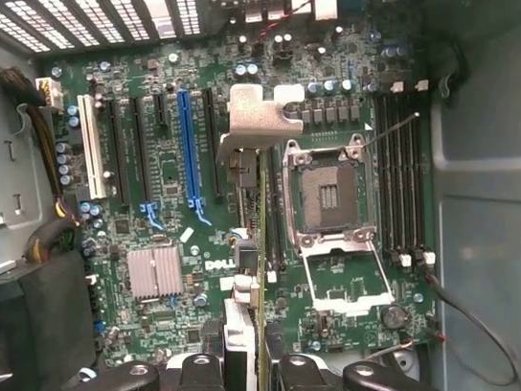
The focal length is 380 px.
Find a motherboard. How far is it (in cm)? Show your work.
Location: (145, 120)
Endpoints: (80, 213), (430, 166)
Size in pixels = √((430 - 80)² + (213 - 166)²) = 353 px
Real size ≈ 30.6 cm
Depth = focal length · real size / size in pixels = 380 · 30.6 / 353 = 32.9 cm
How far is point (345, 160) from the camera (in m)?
0.322
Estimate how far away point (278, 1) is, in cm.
29.6
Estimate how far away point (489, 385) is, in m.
0.279
